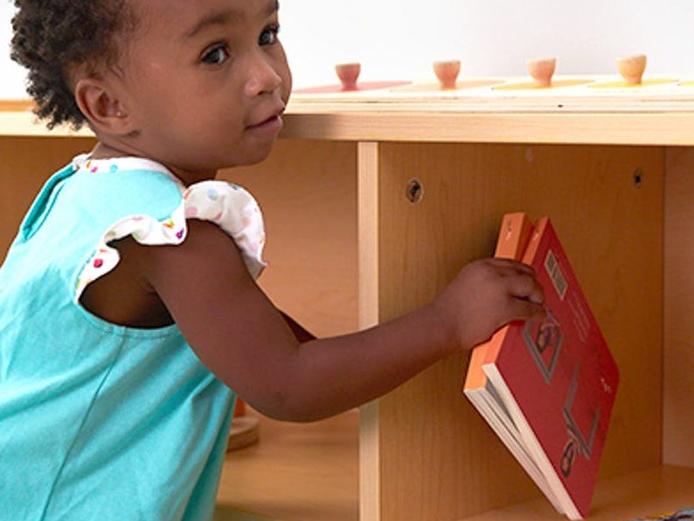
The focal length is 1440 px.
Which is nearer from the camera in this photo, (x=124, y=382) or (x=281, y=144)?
(x=124, y=382)

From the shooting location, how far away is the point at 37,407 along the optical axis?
3.52 ft

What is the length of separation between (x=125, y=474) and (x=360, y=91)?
373mm

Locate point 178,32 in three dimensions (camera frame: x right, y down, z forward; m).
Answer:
(-0.12, -0.17, 1.05)

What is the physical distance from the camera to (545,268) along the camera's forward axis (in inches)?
43.8

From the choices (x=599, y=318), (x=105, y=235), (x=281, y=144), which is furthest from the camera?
(x=281, y=144)

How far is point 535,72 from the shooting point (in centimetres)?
112

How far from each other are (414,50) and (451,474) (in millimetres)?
560

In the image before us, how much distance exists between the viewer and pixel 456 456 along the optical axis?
1.16 m

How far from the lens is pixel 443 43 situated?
60.2 inches

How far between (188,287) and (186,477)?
6.8 inches

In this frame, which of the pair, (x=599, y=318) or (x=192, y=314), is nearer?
(x=192, y=314)

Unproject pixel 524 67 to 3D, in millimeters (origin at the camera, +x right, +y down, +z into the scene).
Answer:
(179, -195, 1468)

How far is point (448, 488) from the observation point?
1.16 metres

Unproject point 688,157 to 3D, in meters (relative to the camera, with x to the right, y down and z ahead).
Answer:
(0.31, -0.10, 1.35)

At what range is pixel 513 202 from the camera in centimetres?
119

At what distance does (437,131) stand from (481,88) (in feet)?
0.42

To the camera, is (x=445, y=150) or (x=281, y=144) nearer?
(x=445, y=150)

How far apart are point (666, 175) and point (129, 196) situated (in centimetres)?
56

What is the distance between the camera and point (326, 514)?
3.92ft

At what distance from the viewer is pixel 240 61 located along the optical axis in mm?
1071

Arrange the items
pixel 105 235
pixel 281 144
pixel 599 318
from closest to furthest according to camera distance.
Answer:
pixel 105 235, pixel 599 318, pixel 281 144

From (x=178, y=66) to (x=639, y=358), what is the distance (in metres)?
0.55
